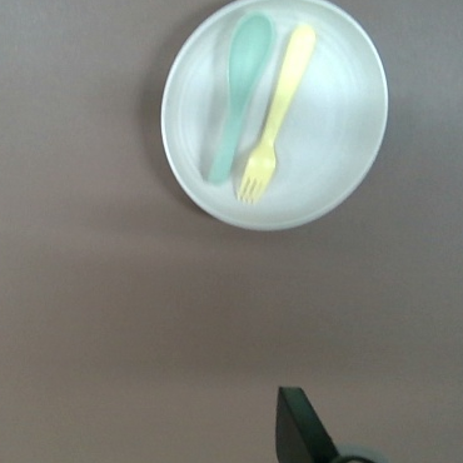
To protect a centred gripper from the plate at (334, 124), on which side should a bumper pad go, left or right? right
Would turning the camera to the left make the plate at (334, 124) drift toward the edge of the frame? yes
